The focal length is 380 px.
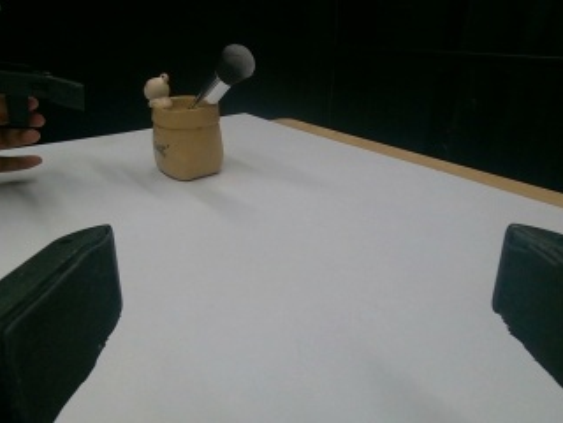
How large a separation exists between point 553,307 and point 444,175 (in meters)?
0.397

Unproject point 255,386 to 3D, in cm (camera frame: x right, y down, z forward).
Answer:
(-1.2, 8.4, 18.2)

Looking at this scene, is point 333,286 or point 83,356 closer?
point 83,356

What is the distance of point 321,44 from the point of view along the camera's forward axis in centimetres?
129.8

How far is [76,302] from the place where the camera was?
70 millimetres

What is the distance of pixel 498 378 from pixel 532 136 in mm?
1877

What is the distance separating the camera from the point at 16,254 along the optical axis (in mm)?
278

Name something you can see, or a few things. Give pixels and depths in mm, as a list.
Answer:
- cup (189,138): 396 mm

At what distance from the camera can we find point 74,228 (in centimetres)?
31.7

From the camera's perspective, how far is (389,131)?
1649 mm

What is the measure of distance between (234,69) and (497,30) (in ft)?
5.560

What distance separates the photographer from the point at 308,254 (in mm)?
288

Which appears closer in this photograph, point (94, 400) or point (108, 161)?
point (94, 400)

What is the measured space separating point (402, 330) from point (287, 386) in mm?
76

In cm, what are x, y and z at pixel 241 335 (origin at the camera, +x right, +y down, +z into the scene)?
(-2.2, 6.9, 21.2)

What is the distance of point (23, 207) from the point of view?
0.350m

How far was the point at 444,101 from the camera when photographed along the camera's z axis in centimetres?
151.6

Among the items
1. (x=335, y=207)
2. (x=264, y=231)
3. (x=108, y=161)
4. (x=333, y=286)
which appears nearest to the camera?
(x=333, y=286)
